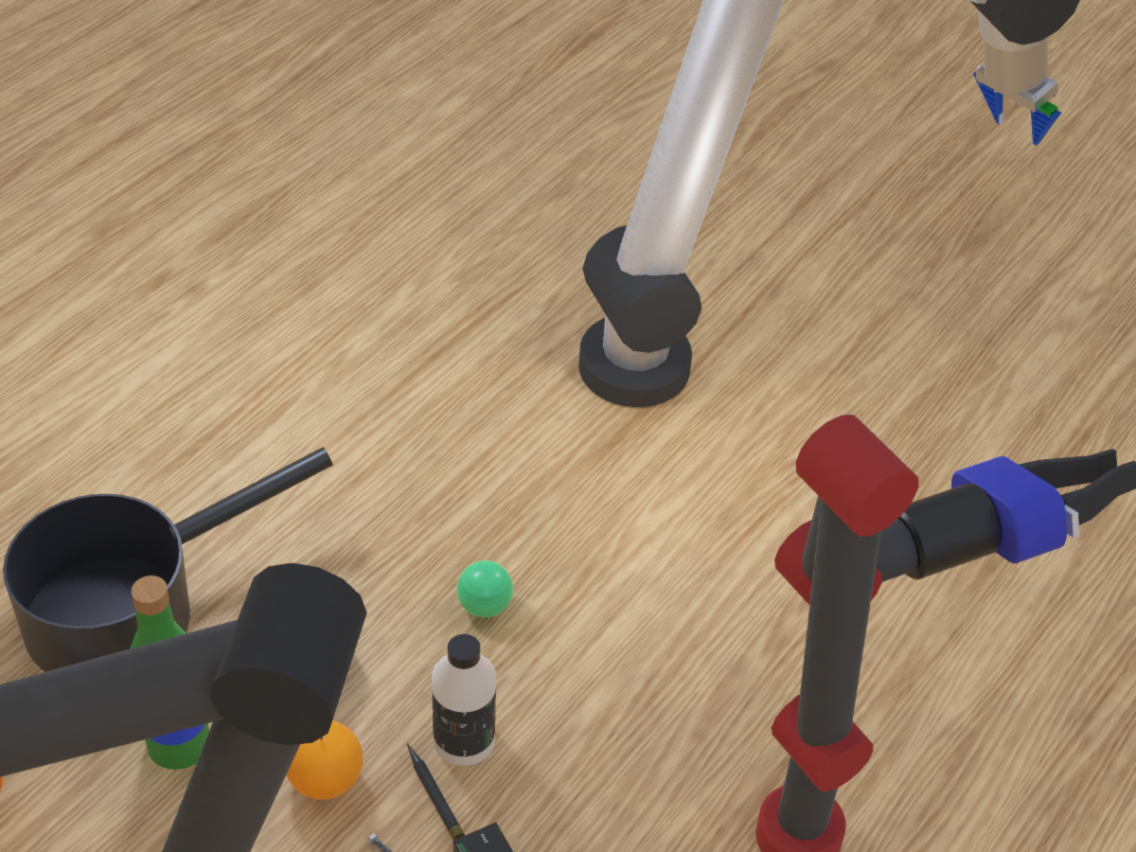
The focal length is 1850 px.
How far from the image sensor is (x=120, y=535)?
1886 mm

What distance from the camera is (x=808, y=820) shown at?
164.7cm

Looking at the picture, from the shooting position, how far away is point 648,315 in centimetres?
200.3

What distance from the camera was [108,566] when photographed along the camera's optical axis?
1899 mm

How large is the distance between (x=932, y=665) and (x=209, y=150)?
3.787 ft

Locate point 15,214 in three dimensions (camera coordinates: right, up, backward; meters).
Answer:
(-0.683, 0.262, -2.287)

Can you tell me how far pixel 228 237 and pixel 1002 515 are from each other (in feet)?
3.68

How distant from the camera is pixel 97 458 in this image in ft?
6.59

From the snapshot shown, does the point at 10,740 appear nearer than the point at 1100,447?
Yes

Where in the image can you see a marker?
[435, 795]

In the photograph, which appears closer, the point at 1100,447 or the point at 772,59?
the point at 1100,447

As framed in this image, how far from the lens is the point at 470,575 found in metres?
1.85

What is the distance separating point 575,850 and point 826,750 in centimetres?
27.6

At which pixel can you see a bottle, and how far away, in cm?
(464, 702), 168.1 cm

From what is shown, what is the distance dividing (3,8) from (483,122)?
0.72m

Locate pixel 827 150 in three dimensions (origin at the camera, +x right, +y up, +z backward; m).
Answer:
(0.343, 0.363, -2.443)

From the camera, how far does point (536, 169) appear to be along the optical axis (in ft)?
7.84

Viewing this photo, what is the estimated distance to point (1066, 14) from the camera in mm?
1915

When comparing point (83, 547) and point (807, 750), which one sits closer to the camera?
point (807, 750)
